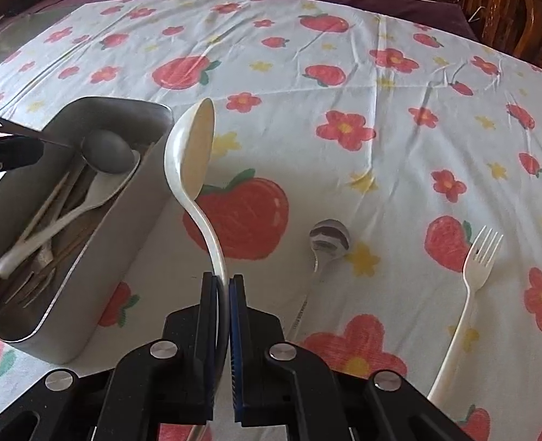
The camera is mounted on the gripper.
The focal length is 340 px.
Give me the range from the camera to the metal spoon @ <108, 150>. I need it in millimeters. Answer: Estimated at 270 mm.
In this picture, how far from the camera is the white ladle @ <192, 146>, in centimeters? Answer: It's 14.5 cm away.
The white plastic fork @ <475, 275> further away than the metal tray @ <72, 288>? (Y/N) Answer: Y
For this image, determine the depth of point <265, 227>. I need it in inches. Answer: It's roughly 9.6 in from the lens.
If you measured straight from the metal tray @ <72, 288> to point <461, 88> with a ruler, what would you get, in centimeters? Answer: Somewhere around 46.4 cm.
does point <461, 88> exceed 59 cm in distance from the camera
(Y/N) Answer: N
